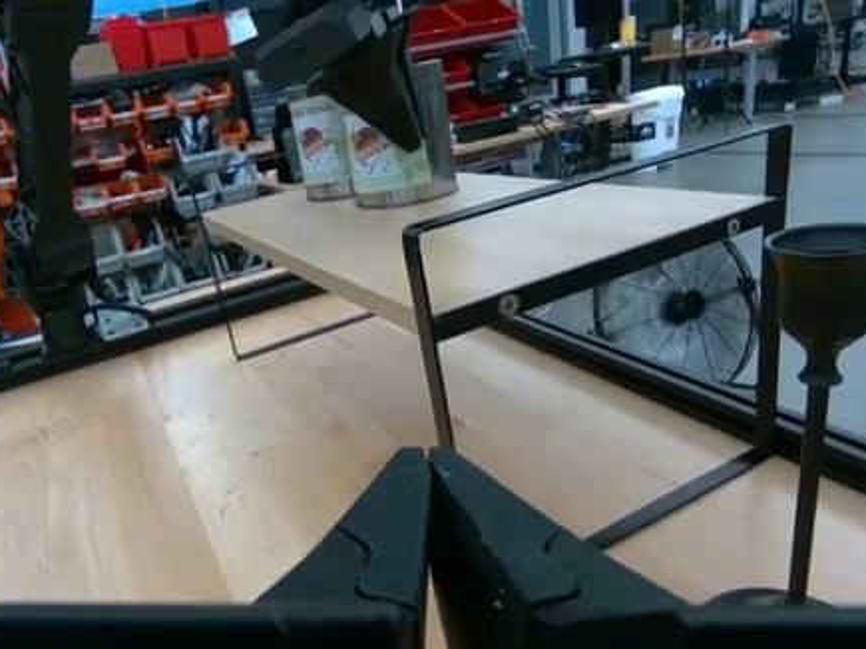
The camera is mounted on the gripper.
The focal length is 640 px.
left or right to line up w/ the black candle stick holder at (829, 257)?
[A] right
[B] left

A

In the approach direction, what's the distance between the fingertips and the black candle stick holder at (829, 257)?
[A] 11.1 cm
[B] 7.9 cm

B

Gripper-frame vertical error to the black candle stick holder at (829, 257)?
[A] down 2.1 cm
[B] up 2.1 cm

B

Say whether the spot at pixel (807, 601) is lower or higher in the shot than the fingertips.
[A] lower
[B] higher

A

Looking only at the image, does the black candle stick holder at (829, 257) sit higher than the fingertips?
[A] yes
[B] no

A

